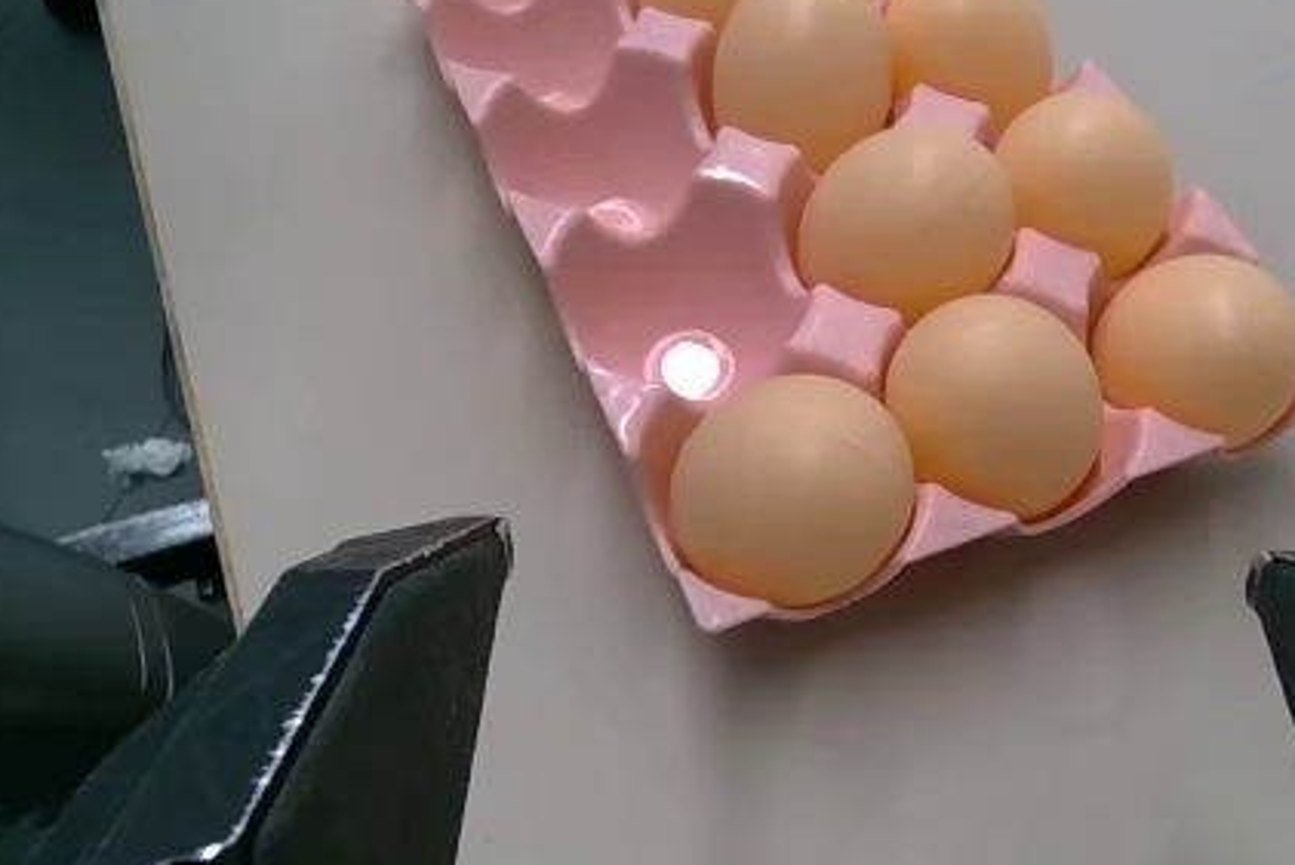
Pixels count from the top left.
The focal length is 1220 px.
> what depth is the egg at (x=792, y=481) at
192 mm
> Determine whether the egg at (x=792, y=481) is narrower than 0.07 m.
Yes
